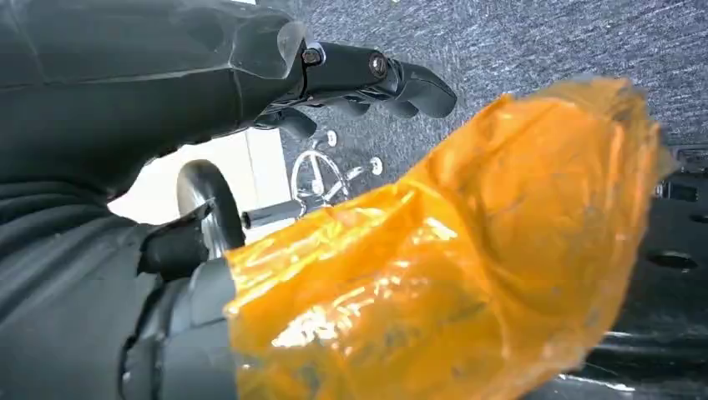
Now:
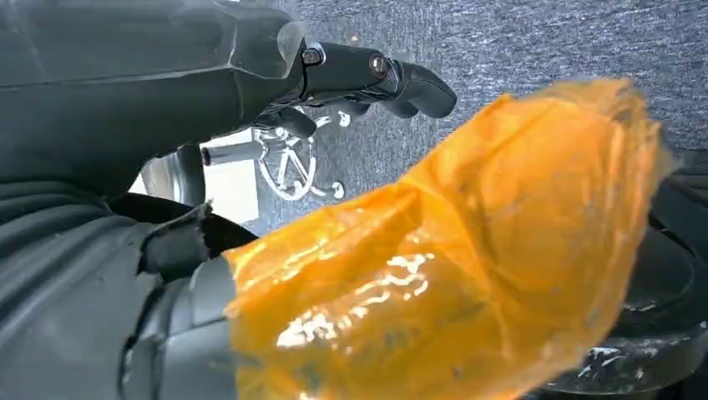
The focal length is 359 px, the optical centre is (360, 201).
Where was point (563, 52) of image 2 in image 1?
[593, 64]
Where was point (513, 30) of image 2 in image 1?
[535, 52]
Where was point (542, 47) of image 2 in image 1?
[569, 63]
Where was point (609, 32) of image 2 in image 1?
[642, 34]
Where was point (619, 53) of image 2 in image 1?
[657, 53]
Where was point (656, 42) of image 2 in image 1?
[700, 34]
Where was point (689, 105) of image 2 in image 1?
out of view
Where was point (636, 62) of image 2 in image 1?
[681, 58]
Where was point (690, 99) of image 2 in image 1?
out of view
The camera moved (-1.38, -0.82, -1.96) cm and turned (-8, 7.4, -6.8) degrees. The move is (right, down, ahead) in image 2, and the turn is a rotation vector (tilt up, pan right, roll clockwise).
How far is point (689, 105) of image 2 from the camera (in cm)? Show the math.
Same point in image 1: out of view, so can't triangulate
Depth by eye ≈ 53.9 cm
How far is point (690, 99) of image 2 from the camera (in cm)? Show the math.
Same point in image 1: out of view, so can't triangulate
Depth by eye ≈ 53.7 cm
